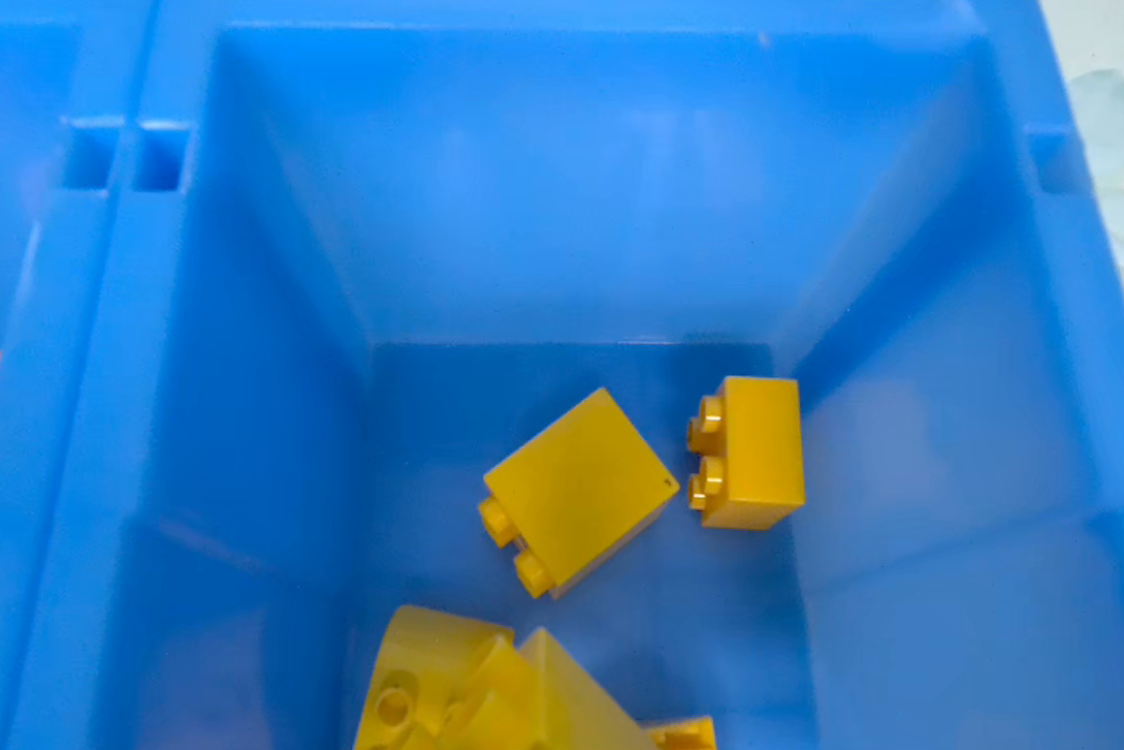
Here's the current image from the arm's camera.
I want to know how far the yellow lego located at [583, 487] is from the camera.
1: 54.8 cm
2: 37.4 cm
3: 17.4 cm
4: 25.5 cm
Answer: 3: 17.4 cm
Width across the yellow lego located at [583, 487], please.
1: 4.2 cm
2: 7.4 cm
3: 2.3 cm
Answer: 1: 4.2 cm
